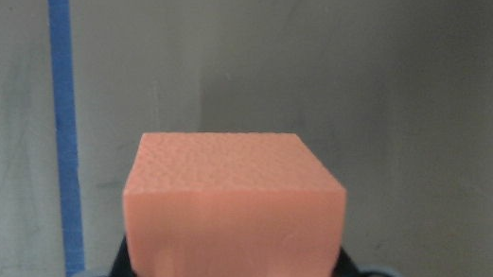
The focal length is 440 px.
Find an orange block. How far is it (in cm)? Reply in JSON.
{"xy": [235, 215], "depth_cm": 11.4}
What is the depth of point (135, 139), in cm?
21.4
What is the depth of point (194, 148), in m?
0.146
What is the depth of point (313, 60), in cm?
21.0
